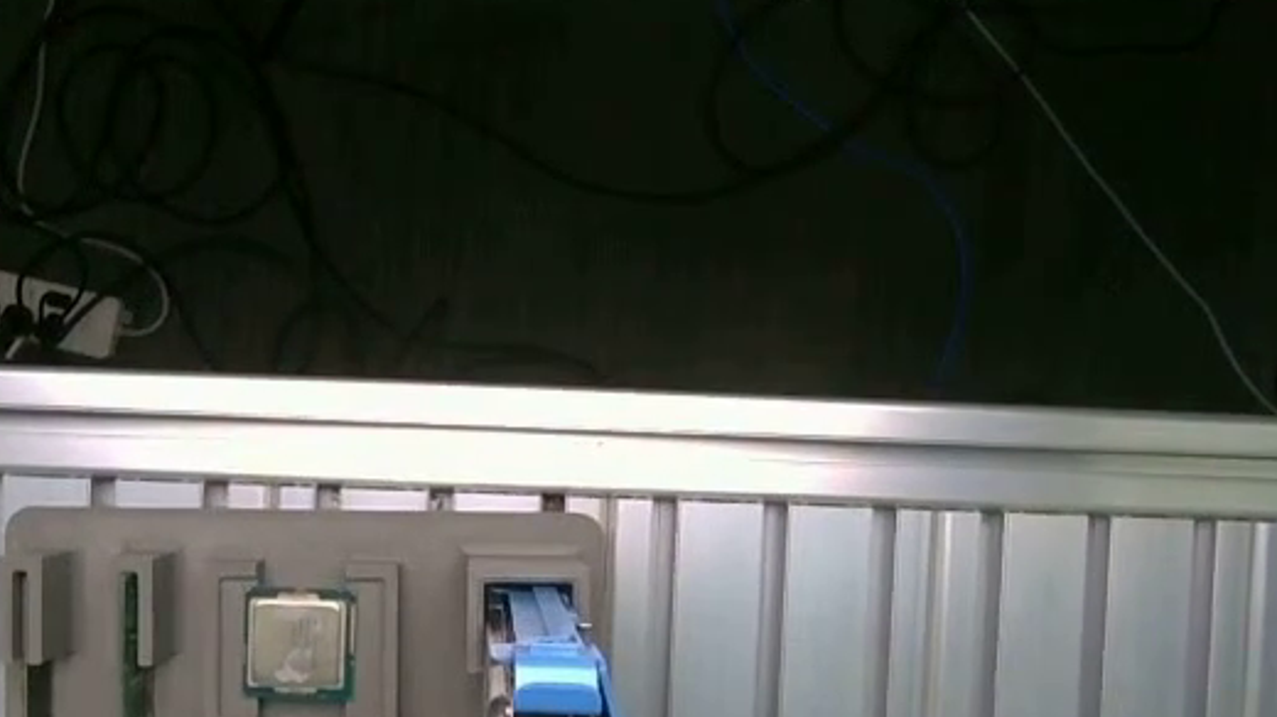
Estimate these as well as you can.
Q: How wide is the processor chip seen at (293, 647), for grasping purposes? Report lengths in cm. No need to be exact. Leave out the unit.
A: 4
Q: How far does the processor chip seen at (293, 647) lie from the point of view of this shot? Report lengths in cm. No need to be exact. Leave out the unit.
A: 32
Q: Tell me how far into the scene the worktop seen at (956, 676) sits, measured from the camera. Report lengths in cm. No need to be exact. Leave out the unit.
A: 35
